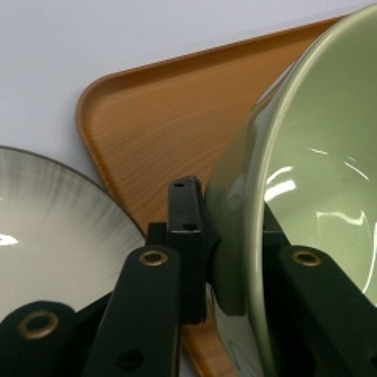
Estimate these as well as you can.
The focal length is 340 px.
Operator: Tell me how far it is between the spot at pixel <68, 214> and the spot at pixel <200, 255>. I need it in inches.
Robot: 4.4 in.
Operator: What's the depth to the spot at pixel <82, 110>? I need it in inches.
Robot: 7.9 in.
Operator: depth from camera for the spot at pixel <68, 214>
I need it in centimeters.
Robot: 17.4 cm.
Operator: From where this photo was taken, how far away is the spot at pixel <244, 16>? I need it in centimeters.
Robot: 28.9 cm.
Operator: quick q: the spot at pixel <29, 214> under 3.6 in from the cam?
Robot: No.
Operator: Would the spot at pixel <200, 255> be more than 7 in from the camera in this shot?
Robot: No.
